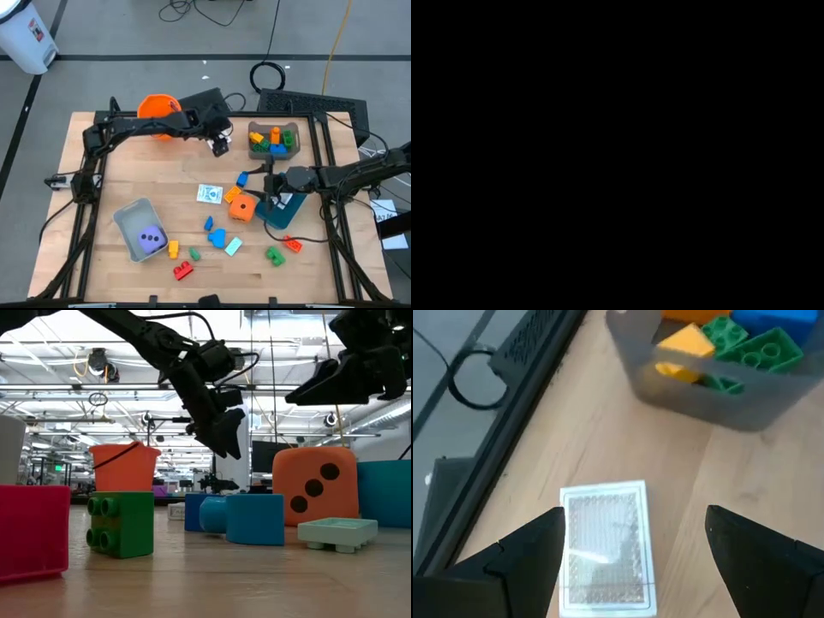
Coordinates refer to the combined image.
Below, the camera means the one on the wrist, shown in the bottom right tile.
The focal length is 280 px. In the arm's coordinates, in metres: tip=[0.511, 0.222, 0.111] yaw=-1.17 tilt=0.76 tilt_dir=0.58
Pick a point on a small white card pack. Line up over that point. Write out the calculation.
Small white card pack: at (607, 545)
Spot straight below the gripper: (644, 543)
Gap right in the image ≈ -0.025 m
Gap up in the image ≈ -0.001 m
Image right, in the arm's axes = (cos(yaw), sin(yaw)) = (cos(-1.17), sin(-1.17)) = (0.390, -0.921)
Image up, in the arm's axes = (-sin(yaw), cos(yaw)) = (0.921, 0.390)
Move = gap right × image right + gap up × image up = -0.025 × (0.390, -0.921) + (-0.001) × (0.921, 0.390) = (-0.011, 0.023) m
Target = tip + move = (0.511, 0.222) + (-0.011, 0.023) = (0.500, 0.245) m
Distance to move = √((-0.011)² + 0.023²) = 0.025 m
Lined up before moving (within 0.02 m)? 0.025 ≥ 0.02, so no
